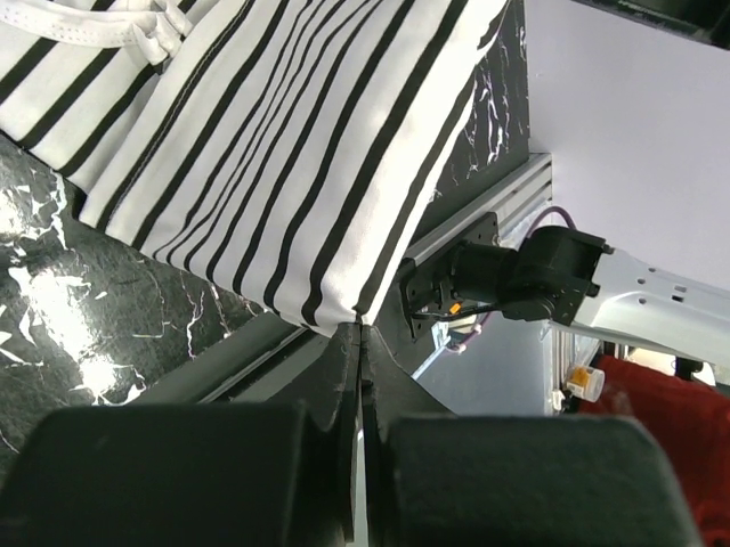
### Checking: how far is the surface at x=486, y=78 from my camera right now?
51 centimetres

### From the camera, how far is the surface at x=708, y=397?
99 centimetres

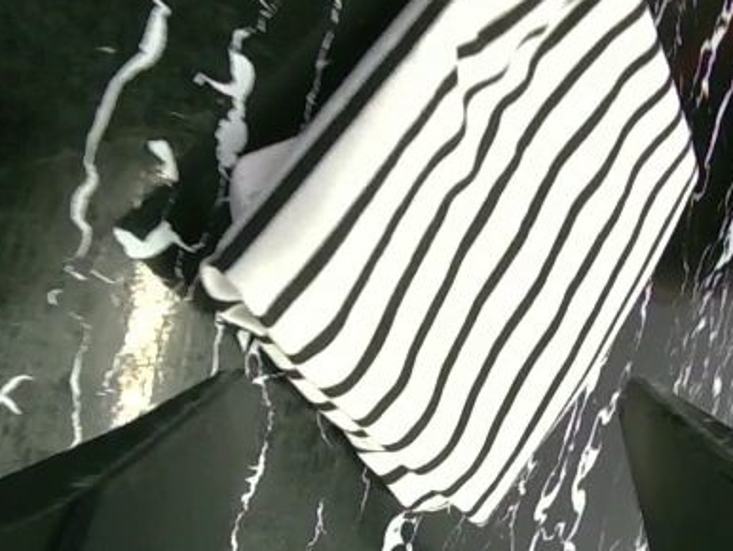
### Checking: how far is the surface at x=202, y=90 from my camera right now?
19 centimetres

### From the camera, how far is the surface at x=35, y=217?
17 centimetres

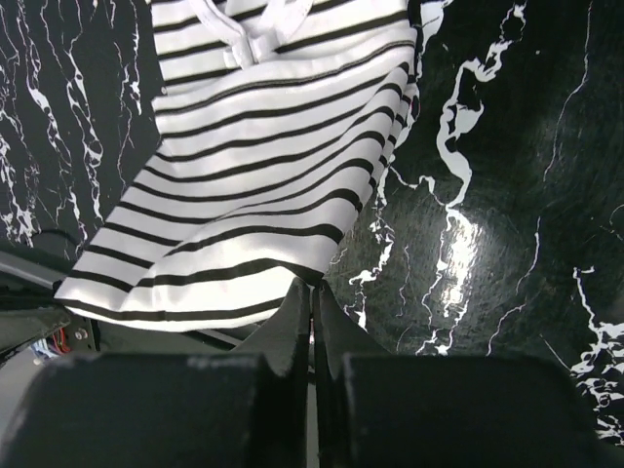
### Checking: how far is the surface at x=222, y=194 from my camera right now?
26 centimetres

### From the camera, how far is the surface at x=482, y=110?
23 centimetres

